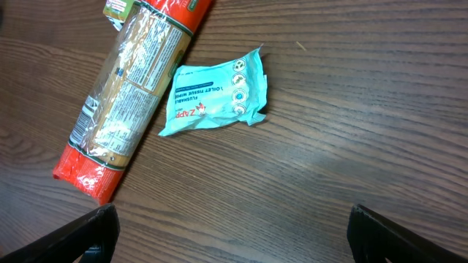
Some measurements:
is the robot's hand on the left or right of the toilet tissue wipes packet at x=218, y=92 in this shot?
A: right
B: left

A: right

If the goal is to move the gripper toward the red-ended packet at x=163, y=22, is the correct sideways direction left or right?
A: left
B: right

A: left

If the gripper were moved 0.08 metres forward, would its fingertips stop short of the toilet tissue wipes packet at x=218, y=92?
A: No
B: Yes

B: Yes

